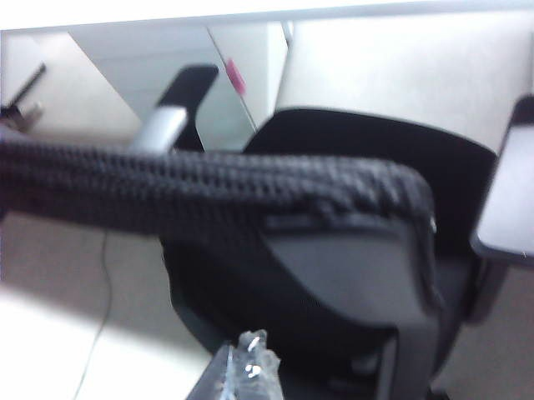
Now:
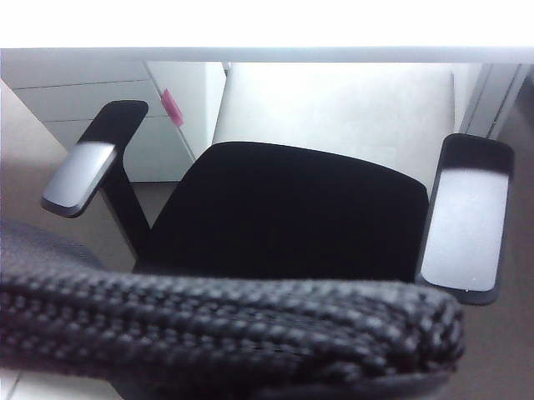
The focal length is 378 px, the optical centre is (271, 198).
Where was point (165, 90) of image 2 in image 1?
[229, 58]
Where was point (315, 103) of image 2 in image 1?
[379, 70]
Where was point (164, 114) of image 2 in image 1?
[228, 83]
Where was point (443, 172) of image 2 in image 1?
[510, 129]
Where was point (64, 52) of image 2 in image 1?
[143, 20]
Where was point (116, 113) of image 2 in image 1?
[187, 78]
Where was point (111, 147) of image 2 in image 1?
[184, 109]
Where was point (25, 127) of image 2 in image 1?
[103, 99]
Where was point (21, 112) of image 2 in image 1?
[99, 85]
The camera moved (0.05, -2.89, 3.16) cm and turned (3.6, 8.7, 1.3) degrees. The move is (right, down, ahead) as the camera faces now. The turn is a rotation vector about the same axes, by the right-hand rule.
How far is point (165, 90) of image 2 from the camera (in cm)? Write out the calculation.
Same point in image 1: (229, 58)
Lens distortion: small
With the camera's turn undone = (229, 58) rotated by (-3.6, -8.7, -1.3) degrees = (168, 82)
Shift in y = 82 - 90 = -8 px, too small to triangulate
Depth ≈ 104.1 cm
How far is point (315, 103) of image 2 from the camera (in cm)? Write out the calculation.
Same point in image 1: (379, 70)
Lens distortion: small
With the camera's turn undone = (379, 70) rotated by (-3.6, -8.7, -1.3) degrees = (315, 98)
Shift in y = 98 - 103 = -5 px, too small to triangulate
Depth ≈ 150.1 cm
